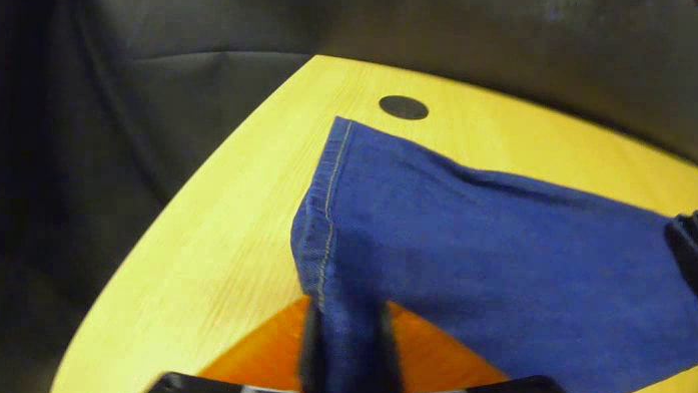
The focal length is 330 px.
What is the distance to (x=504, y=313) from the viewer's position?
0.145m

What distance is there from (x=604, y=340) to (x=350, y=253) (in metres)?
0.168

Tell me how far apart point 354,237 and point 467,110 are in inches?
10.49

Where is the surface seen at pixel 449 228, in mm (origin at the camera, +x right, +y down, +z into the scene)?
(62, 23, 191)

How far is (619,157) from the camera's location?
1.082 feet

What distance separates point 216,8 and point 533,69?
457 millimetres

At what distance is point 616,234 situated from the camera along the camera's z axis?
19.4cm

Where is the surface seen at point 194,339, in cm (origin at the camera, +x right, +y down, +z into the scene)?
(-7.6, 8.1, 13.1)

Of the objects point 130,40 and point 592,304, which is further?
point 130,40

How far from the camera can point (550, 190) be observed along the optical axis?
0.219 m

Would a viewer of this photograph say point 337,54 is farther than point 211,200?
Yes

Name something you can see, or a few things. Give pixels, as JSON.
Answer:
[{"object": "yellow wooden table", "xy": [197, 255]}]

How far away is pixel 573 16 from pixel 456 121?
242mm

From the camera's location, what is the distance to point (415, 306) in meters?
0.144

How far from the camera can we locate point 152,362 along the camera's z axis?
4.52 inches

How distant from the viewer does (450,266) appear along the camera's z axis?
6.63 inches

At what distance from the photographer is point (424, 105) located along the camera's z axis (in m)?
0.344

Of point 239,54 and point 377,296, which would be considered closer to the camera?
point 377,296
